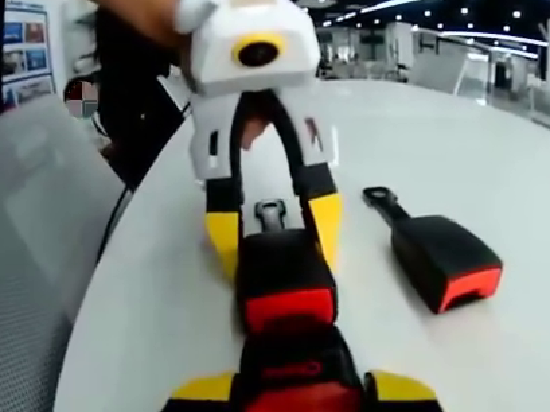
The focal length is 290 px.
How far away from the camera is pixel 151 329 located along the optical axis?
0.155m

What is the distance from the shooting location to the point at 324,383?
91 mm

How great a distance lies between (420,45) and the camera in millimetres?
4696

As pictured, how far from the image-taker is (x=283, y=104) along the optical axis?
0.183 m

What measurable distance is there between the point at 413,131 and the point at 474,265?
41.6 cm

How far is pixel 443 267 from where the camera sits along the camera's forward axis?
0.427 feet

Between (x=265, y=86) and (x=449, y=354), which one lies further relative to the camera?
(x=265, y=86)

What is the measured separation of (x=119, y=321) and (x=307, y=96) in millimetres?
200

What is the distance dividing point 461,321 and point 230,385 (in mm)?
133

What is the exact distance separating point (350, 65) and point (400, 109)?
511.5cm

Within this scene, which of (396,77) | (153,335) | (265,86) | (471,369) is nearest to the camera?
(471,369)

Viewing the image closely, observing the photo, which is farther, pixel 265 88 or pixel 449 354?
pixel 265 88

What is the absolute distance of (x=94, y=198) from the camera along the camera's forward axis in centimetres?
29.7

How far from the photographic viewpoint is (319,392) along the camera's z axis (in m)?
0.088

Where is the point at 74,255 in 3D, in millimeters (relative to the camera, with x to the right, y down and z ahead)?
(-202, 40, 231)

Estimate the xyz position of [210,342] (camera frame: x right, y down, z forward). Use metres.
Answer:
(-0.038, 0.075, 0.144)

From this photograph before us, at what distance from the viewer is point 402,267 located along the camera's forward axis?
176mm

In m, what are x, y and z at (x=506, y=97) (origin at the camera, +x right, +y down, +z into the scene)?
(4.220, -2.284, 3.755)

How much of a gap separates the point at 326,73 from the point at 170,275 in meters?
5.871

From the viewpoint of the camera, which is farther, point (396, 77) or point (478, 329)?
point (396, 77)

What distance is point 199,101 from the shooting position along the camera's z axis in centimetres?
18.0

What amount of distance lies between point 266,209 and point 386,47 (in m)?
6.324

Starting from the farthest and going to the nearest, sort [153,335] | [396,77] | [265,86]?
[396,77] > [265,86] > [153,335]
